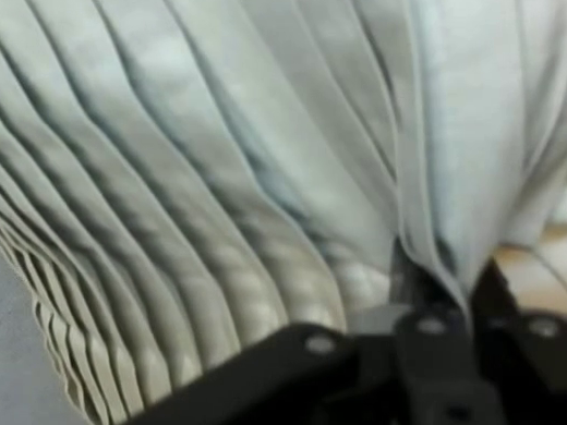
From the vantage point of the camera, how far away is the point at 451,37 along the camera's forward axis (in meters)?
0.136

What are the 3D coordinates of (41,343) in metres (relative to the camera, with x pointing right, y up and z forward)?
(-0.126, -0.069, 0.417)

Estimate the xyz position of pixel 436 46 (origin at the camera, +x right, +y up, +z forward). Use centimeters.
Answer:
(2.6, 2.8, 13.6)

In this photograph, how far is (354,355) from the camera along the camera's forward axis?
121mm

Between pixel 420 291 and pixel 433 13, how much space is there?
0.050 meters

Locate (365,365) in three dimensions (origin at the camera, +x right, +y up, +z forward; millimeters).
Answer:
(13, -24, 126)

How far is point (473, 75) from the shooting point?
13.8 centimetres

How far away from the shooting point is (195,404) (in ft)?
0.346

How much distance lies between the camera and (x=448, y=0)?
0.439 feet

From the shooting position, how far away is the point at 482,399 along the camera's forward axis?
10.0cm

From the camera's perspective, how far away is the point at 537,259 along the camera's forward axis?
172 millimetres

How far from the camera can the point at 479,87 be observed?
5.47 inches

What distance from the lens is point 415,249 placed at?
0.154m

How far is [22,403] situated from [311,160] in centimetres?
32.8
